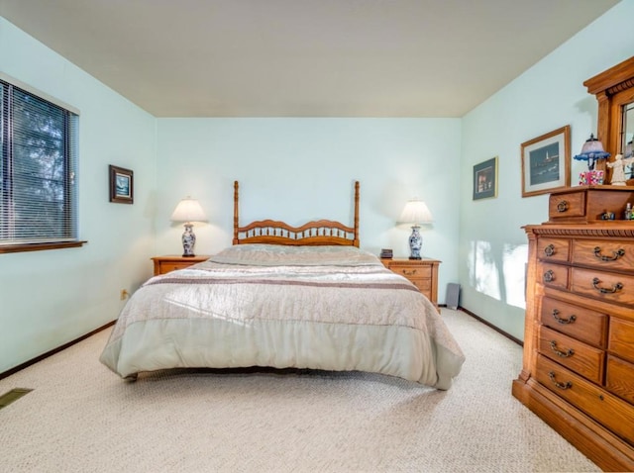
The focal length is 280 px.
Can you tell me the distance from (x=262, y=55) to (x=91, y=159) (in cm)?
193

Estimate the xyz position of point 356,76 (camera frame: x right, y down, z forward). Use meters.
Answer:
(0.37, -1.50, 2.65)

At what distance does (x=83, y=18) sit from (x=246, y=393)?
108 inches

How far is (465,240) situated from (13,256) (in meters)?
4.35

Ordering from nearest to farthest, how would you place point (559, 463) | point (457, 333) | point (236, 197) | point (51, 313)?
1. point (559, 463)
2. point (51, 313)
3. point (457, 333)
4. point (236, 197)

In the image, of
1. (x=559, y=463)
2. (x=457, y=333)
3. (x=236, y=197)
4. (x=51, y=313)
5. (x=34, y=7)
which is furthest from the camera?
(x=236, y=197)

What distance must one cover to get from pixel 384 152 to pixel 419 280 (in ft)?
5.56

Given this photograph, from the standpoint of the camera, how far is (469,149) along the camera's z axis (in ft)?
11.6

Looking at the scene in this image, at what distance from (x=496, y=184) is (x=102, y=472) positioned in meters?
3.68

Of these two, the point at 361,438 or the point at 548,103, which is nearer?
the point at 361,438

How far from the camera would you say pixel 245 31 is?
2053 millimetres

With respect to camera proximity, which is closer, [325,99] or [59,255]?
[59,255]

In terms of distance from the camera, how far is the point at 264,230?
12.3 feet

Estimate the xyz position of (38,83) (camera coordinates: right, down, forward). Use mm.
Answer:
(-2204, -1209, 2242)

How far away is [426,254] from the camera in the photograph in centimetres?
377

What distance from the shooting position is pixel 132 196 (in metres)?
3.32

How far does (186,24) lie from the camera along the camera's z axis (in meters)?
1.98

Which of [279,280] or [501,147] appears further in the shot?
[501,147]

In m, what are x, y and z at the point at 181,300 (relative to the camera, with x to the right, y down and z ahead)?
(-0.85, 0.40, 1.79)

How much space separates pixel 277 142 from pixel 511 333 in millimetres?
3365

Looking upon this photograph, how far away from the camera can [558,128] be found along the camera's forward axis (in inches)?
88.4

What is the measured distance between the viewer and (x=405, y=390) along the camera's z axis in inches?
73.1

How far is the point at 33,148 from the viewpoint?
7.30 feet
